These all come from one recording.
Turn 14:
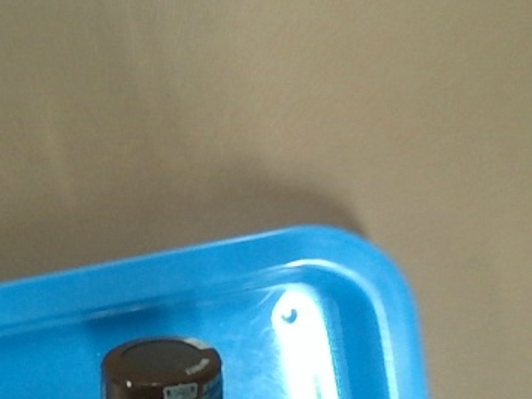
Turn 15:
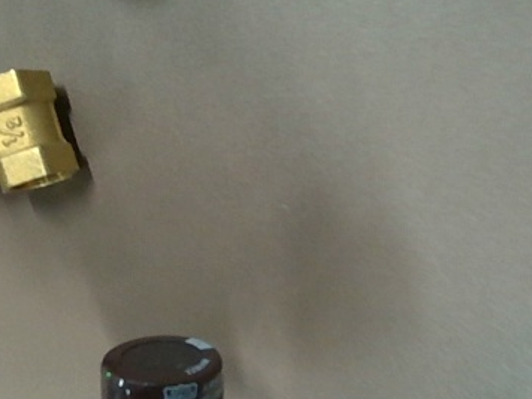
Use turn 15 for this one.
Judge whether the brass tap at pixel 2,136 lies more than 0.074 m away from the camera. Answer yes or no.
yes
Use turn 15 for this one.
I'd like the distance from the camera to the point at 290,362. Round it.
The camera depth at the point at 290,362 is 0.18 m.
